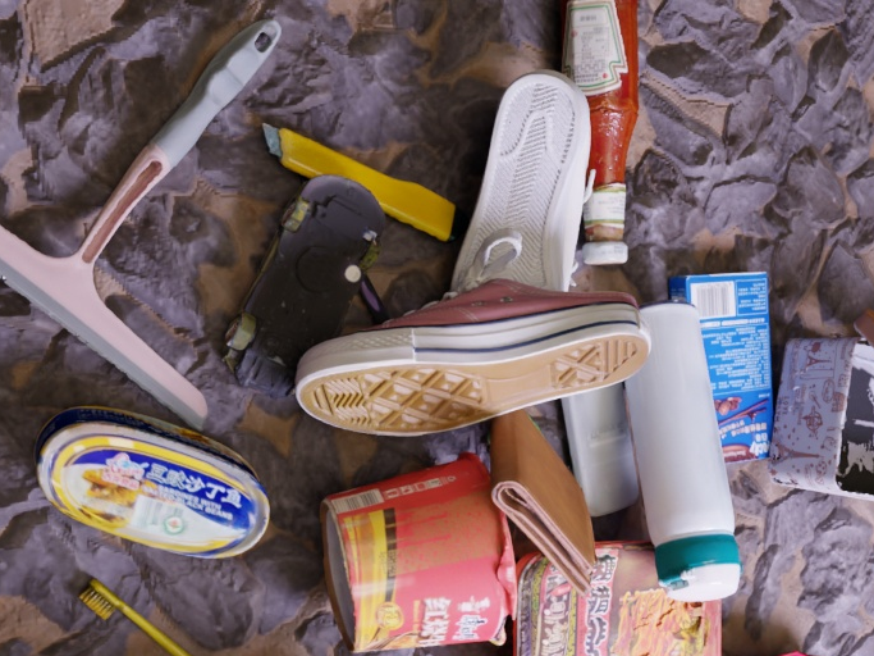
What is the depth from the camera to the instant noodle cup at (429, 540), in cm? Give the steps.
Edge pixels: (464, 453), (464, 643)
Actual span across the line of sight ≈ 13.1 cm
Span in pixels = 643 - 453 = 190 px
Focal length ≈ 1170 px
Depth = focal length * actual span / span in pixels = 1170 * 13.1 / 190 = 80.7 cm
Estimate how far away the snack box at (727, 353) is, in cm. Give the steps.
Edge pixels: (721, 273), (729, 463)
Actual span across the line of sight ≈ 15.8 cm
Span in pixels = sqrt((729 - 721)^2 + (463 - 273)^2) = 190 px
Depth = focal length * actual span / span in pixels = 1170 * 15.8 / 190 = 97.3 cm
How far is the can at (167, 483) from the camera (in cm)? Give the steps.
Edge pixels: (35, 446), (269, 520)
Actual span across the line of sight ≈ 15.8 cm
Span in pixels = sqrt((269 - 35)^2 + (520 - 446)^2) = 245 px
Depth = focal length * actual span / span in pixels = 1170 * 15.8 / 245 = 75.5 cm
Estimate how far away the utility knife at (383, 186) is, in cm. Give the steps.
Edge pixels: (264, 134), (453, 224)
Actual span across the line of sight ≈ 14.7 cm
Span in pixels = sqrt((453 - 264)^2 + (224 - 134)^2) = 209 px
Depth = focal length * actual span / span in pixels = 1170 * 14.7 / 209 = 82.3 cm
